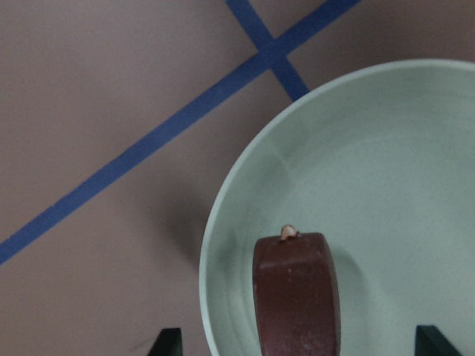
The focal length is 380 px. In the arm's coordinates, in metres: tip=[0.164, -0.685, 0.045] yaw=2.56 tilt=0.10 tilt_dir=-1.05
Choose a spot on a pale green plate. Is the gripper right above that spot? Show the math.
Pale green plate: pixel (398, 161)
Spot straight below the gripper: (295, 335)
Error right in the picture ≈ 0.051 m
Error up in the picture ≈ 0.074 m
Picture right, in the arm's axes = (cos(yaw), sin(yaw)) = (cos(2.56), sin(2.56)) = (-0.836, 0.549)
Picture up, in the arm's axes = (-sin(yaw), cos(yaw)) = (-0.549, -0.836)
Move = error right * picture right + error up * picture up = 0.051 * (-0.836, 0.549) + 0.074 * (-0.549, -0.836) = (-0.083, -0.034) m
New position = tip + move = (0.164, -0.685) + (-0.083, -0.034) = (0.081, -0.719) m
Distance to move = sqrt((-0.083)^2 + (-0.034)^2) = 0.090 m
Lined up (within 0.02 m)? 0.090 >= 0.02, so no
